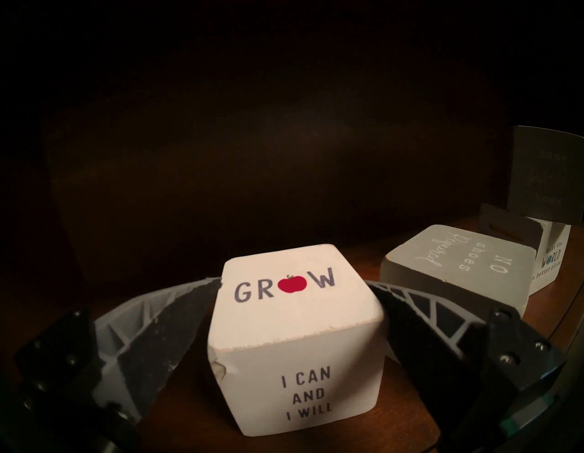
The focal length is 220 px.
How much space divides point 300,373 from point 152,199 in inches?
10.53

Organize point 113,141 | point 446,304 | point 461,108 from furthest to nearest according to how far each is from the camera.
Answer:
1. point 461,108
2. point 113,141
3. point 446,304

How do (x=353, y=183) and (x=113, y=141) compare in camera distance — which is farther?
(x=353, y=183)

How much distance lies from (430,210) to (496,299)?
0.353 m

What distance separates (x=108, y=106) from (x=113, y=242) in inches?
6.67

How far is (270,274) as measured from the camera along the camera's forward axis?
117 mm

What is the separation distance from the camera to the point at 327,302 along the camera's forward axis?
9.3 cm

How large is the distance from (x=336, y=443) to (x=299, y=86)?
337mm

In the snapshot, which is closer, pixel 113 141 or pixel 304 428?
pixel 304 428

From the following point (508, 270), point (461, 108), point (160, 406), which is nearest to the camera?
point (508, 270)

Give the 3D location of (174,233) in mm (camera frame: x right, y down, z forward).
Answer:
(-152, 11, 283)

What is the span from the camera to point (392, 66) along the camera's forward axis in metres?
0.288

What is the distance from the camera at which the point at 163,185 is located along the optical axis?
10.32 inches

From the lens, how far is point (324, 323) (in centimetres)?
8.3

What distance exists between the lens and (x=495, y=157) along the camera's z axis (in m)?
0.398

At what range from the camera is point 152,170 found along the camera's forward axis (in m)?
0.253

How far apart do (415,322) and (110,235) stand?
33.6 centimetres

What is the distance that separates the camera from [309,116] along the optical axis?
283mm

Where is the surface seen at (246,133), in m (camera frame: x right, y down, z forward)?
(-0.054, -0.114, 0.269)

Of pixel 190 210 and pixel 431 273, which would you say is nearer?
pixel 431 273

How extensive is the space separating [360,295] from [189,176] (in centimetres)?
24.9

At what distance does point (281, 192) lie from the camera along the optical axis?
0.305 m

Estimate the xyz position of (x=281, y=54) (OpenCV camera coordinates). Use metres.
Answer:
(-0.011, -0.209, 0.249)
